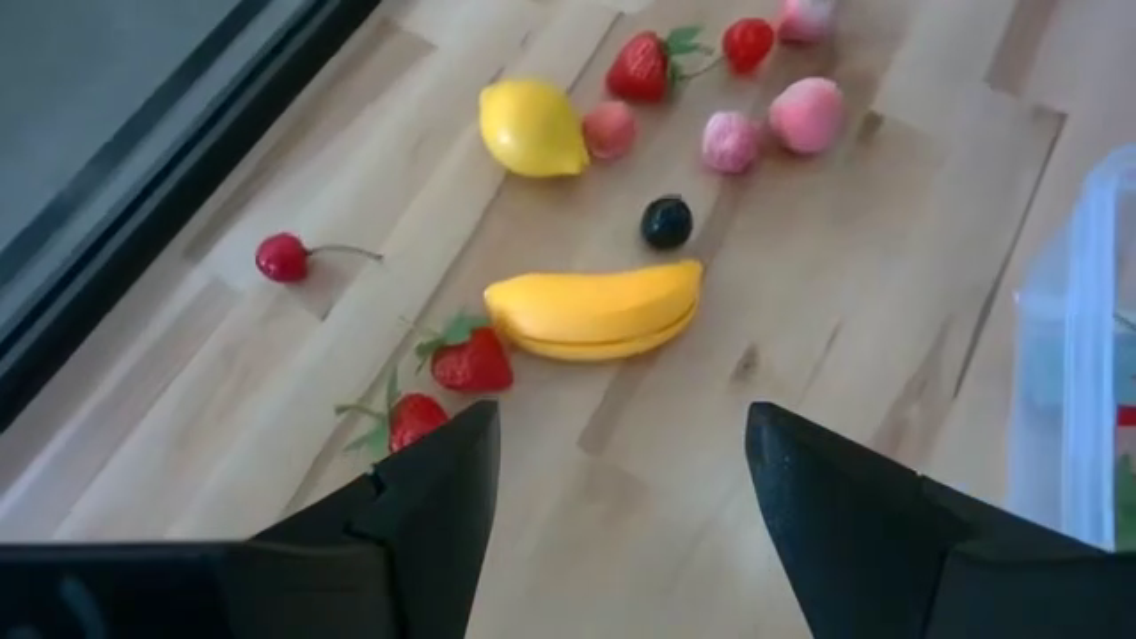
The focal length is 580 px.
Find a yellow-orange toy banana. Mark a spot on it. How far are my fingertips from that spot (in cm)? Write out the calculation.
Where the fingertips would meet: pixel (626, 425), depth ~ 11.0 cm
Yellow-orange toy banana: pixel (595, 306), depth ~ 23.4 cm
Forward = object depth - fingertip depth = 23.4 - 11.0 = 12.4 cm
Right of the fingertips ~ -0.1 cm
Down from the fingertips ~ -2.7 cm
Straight-line distance = sqrt(forward**2 + right**2 + down**2) = sqrt(12.4**2 + (-0.1)**2 + (-2.7)**2) = 12.7 cm
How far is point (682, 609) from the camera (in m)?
0.224
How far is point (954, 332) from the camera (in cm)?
25.4
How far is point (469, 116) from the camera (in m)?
0.304
